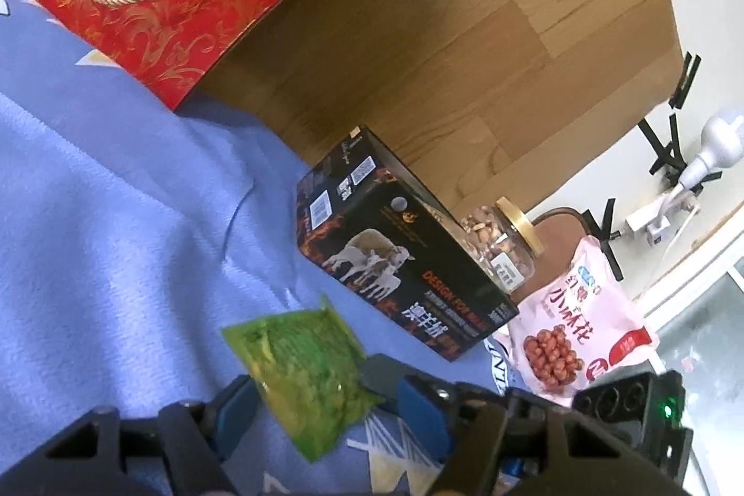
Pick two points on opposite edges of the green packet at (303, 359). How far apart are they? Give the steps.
Actual size ~ 6.6 cm
Edge pixels: (275, 315), (347, 426)
Size in the image = sqrt((347 - 275)**2 + (426 - 315)**2) = 132 px
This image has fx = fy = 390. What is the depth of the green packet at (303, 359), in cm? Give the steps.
Distance = focal length * actual size / size in the image = 390 * 6.6 / 132 = 19.5 cm
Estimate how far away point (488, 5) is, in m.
0.305
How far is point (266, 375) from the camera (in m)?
0.167
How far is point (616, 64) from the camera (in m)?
0.329
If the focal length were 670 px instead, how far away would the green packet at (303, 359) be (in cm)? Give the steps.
Distance = focal length * actual size / size in the image = 670 * 6.6 / 132 = 33.5 cm
